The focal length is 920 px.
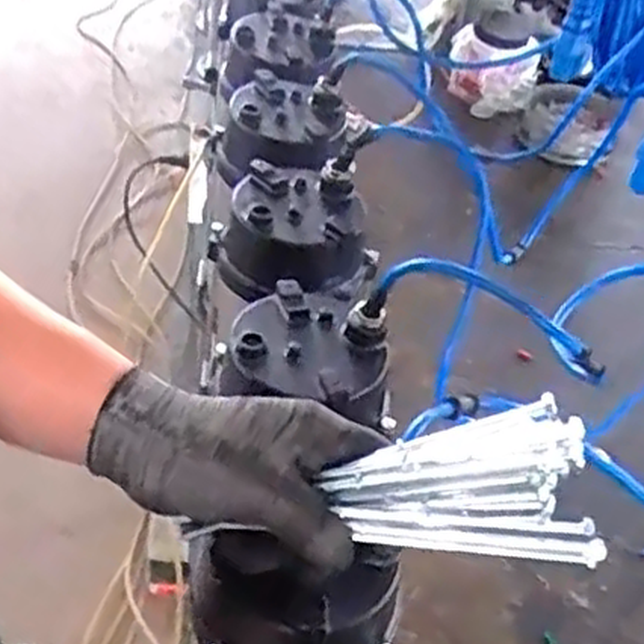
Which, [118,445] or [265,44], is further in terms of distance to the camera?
[265,44]

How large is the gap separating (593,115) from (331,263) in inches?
28.29

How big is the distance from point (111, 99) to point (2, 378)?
231.4 cm

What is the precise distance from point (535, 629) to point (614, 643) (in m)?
0.065

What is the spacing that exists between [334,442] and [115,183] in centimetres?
210.7

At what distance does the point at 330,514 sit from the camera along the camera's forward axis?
451 millimetres

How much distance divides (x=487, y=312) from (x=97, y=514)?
2.908ft

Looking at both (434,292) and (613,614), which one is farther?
(434,292)

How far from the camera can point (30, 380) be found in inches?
17.84

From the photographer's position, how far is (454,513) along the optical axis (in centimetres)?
45.2

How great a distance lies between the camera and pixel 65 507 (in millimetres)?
1604

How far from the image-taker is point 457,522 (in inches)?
17.94

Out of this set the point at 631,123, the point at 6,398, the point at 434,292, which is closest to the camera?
the point at 6,398

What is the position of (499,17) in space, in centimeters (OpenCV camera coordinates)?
(27.1, -46.6, 142.0)

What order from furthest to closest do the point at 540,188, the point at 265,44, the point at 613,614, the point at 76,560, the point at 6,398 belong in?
the point at 76,560
the point at 540,188
the point at 265,44
the point at 613,614
the point at 6,398

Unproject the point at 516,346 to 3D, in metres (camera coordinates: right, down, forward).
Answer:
(0.214, 0.028, 1.021)

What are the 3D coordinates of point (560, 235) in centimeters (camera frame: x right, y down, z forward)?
(30.0, -11.0, 117.0)

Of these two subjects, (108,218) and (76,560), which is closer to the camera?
(76,560)

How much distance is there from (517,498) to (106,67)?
2.628m

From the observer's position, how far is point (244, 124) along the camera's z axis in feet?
2.728

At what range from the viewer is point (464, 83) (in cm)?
137.3

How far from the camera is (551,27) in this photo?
1494 millimetres

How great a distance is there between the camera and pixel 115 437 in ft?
1.492
